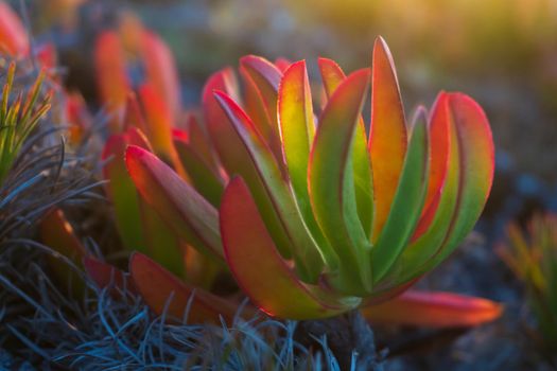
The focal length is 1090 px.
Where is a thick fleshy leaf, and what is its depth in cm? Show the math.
Position in the image: (337, 184)
Opposite edges: (342, 83), (344, 288)
Size in pixels = sqrt((344 - 342)**2 + (288 - 83)**2) = 205 px
True size ~ 7.1 cm
Distance from the camera = focal length * true size / size in pixels = 1090 * 7.1 / 205 = 37.8 cm
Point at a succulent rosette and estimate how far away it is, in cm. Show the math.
Position in the image: (324, 184)
Opposite edges: (139, 188), (489, 181)
Size in pixels = sqrt((489 - 139)**2 + (188 - 181)**2) = 350 px
True size ~ 12.7 cm
Distance from the camera = focal length * true size / size in pixels = 1090 * 12.7 / 350 = 39.6 cm
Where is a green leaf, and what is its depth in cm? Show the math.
Position in the image: (403, 202)
Opposite edges: (378, 281), (424, 111)
Size in pixels = sqrt((424 - 378)**2 + (281 - 111)**2) = 176 px
True size ~ 6.2 cm
Distance from the camera = focal length * true size / size in pixels = 1090 * 6.2 / 176 = 38.4 cm
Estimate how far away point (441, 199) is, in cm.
40.0
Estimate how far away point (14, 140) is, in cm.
40.5
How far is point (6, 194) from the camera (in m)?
0.408
